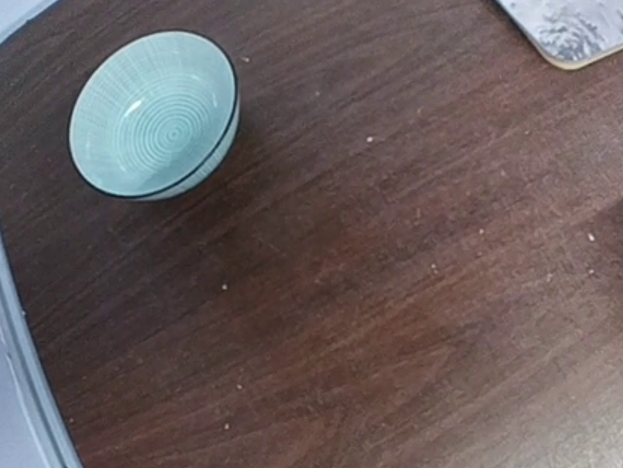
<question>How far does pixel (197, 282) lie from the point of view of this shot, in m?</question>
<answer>0.315 m.</answer>
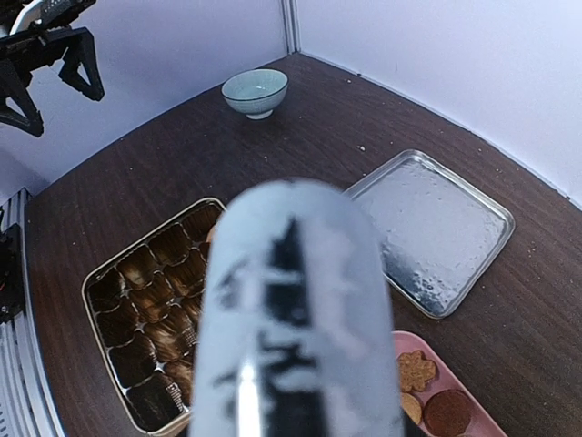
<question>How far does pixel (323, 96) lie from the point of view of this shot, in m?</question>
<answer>0.540 m.</answer>
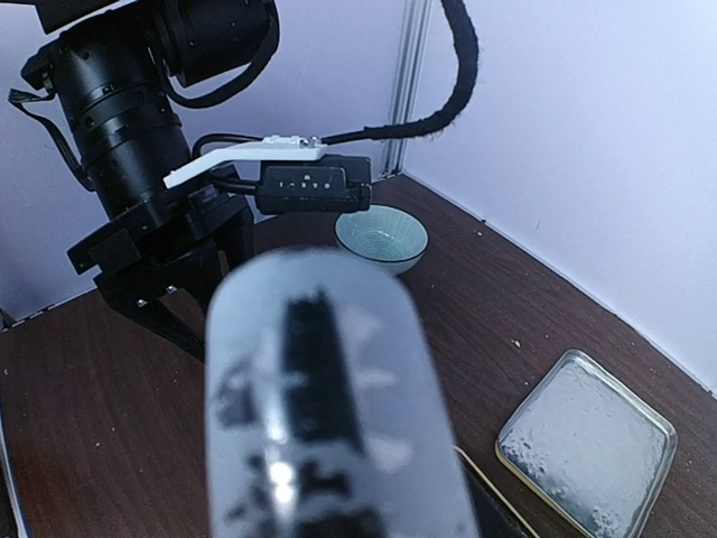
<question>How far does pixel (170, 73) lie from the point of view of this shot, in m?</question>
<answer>0.170 m.</answer>
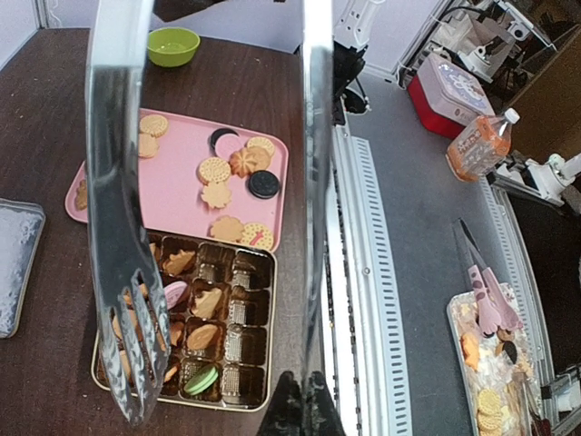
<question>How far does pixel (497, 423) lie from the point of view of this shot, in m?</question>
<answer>0.359 m.</answer>
